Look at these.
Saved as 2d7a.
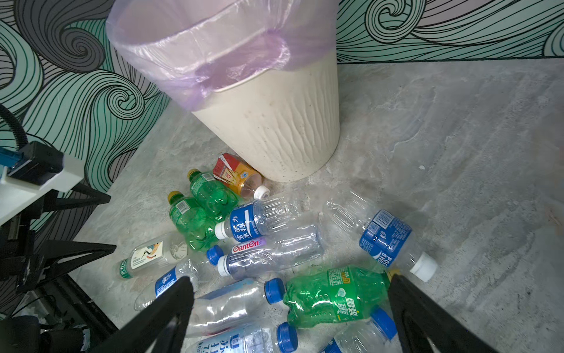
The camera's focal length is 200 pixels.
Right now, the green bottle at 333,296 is 19.4 centimetres from the gripper tips.
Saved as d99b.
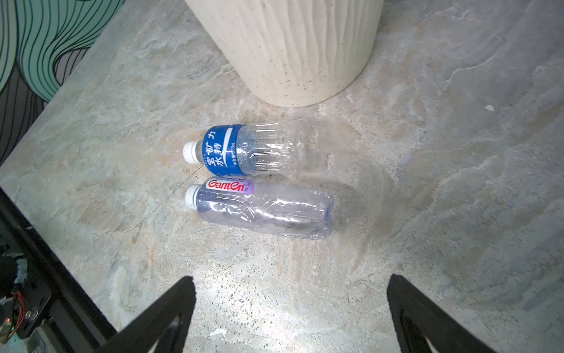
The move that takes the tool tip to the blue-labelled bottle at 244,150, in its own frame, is 5.0 centimetres to the left, 0.7 centimetres up and 15.7 centimetres forward.
